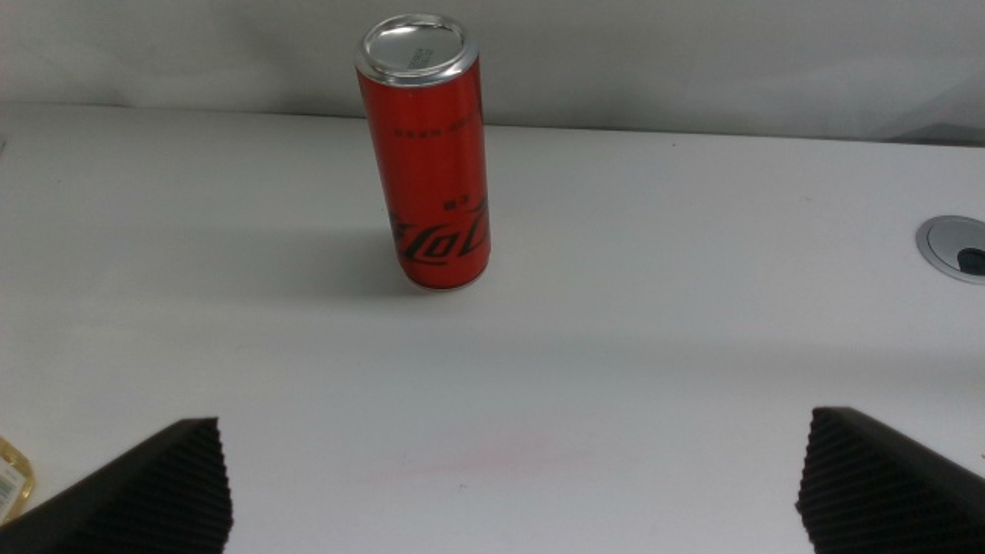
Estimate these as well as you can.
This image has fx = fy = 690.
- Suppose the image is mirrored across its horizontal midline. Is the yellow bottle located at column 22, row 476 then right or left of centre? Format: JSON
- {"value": "left"}
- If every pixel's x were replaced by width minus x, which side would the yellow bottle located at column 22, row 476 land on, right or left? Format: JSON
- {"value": "right"}
